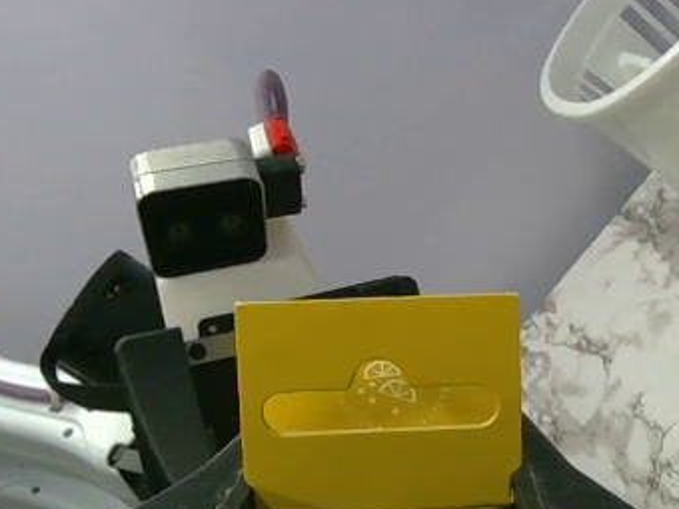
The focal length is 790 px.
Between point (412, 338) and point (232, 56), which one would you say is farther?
point (232, 56)

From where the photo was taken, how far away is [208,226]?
0.27 m

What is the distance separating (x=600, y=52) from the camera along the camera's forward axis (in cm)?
72.1

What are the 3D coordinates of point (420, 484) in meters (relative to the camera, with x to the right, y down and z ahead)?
(0.012, 0.033, 0.110)

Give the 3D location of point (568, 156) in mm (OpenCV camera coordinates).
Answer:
(235, -100, 794)

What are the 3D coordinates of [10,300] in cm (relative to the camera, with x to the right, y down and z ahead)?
(-31.0, 4.5, 78.1)

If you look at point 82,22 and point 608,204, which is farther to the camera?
point 608,204

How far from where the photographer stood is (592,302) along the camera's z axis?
68.9 centimetres

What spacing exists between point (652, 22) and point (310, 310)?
0.73 meters

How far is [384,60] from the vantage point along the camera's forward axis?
2.516 feet

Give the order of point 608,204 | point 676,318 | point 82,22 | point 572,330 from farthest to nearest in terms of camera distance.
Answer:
1. point 608,204
2. point 82,22
3. point 572,330
4. point 676,318

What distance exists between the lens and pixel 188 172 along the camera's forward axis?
266 mm

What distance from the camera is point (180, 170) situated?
267mm

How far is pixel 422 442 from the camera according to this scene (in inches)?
4.32

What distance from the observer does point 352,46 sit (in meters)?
0.76

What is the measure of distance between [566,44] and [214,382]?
0.56 meters

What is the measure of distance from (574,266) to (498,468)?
696 millimetres

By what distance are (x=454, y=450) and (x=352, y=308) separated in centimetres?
2.5

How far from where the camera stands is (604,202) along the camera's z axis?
2.642 feet

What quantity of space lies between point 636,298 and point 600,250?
0.389 ft

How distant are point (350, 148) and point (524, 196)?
0.18 metres

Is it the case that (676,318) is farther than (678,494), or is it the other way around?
(676,318)

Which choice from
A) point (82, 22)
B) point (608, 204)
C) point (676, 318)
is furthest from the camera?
point (608, 204)
